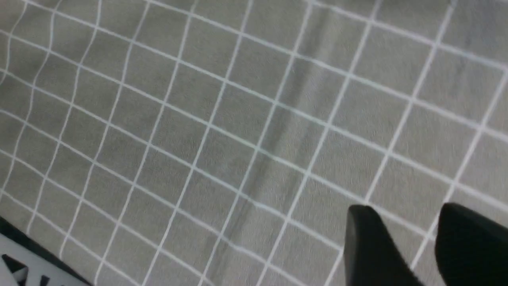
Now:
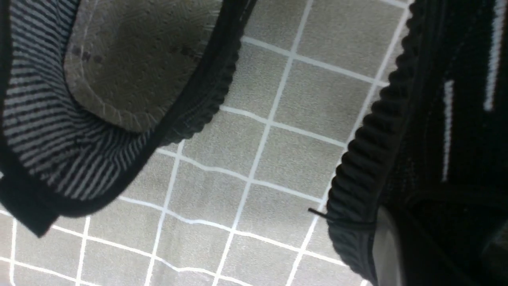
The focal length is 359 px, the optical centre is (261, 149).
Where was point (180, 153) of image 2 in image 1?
[240, 188]
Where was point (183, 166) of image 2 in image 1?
[240, 198]
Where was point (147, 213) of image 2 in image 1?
[207, 233]
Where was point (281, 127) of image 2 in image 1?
[314, 178]
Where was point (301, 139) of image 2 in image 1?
[328, 189]
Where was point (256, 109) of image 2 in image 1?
[297, 162]
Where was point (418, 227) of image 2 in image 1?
on the gripper
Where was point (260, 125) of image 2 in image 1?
[299, 174]
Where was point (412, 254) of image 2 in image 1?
on the gripper
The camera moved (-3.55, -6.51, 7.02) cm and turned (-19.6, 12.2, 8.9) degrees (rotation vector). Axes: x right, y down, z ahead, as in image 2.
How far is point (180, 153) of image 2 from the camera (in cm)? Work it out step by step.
In image 1: (240, 188)
Lens distortion: small
Corrected for the turn = (240, 188) rotated by (19.6, -12.2, -8.9) degrees = (156, 72)
Parallax in y = 72 − 153 = -81 px
Pixels from centre = 72 − 149 = -77 px
Depth = (focal length × move down − pixels from centre × move ahead) ÷ parallax = (359 × (-6.51) − (-77) × 7.02) ÷ (-81) = (-2337.09 − (-540.54)) ÷ (-81) = -1796.55 ÷ (-81) = 22.2 cm
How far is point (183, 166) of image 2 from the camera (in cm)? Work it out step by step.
In image 1: (240, 198)
Lens distortion: small
Corrected for the turn = (240, 198) rotated by (19.6, -12.2, -8.9) degrees = (158, 82)
Parallax in y = 82 − 166 = -84 px
Pixels from centre = 82 − 149 = -67 px
Depth = (focal length × move down − pixels from centre × move ahead) ÷ parallax = (359 × (-6.51) − (-67) × 7.02) ÷ (-84) = (-2337.09 − (-470.34)) ÷ (-84) = -1866.75 ÷ (-84) = 22.2 cm
